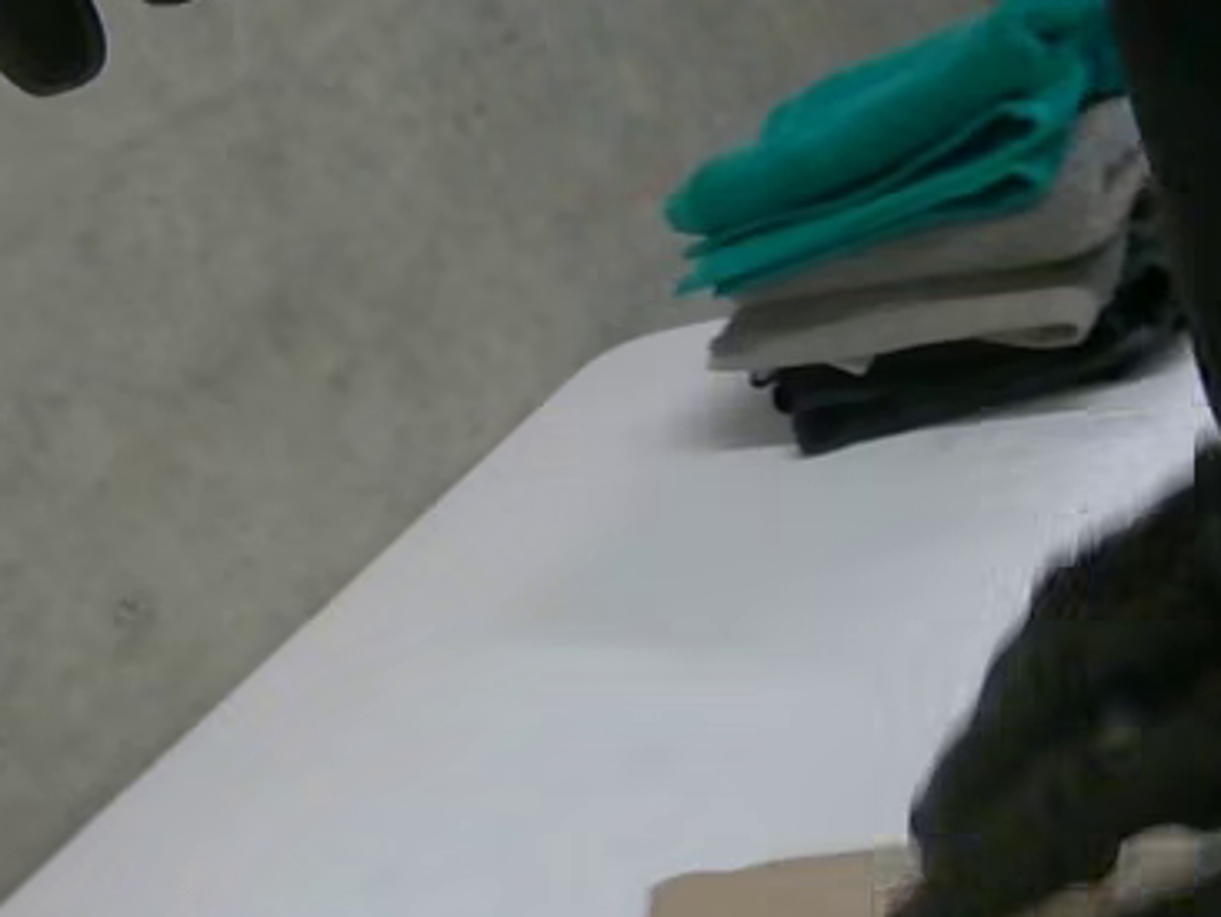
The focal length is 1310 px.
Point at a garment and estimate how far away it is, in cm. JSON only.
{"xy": [1045, 305], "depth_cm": 56.5}
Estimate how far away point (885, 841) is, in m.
0.392
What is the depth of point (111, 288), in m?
0.744
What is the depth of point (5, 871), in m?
0.653
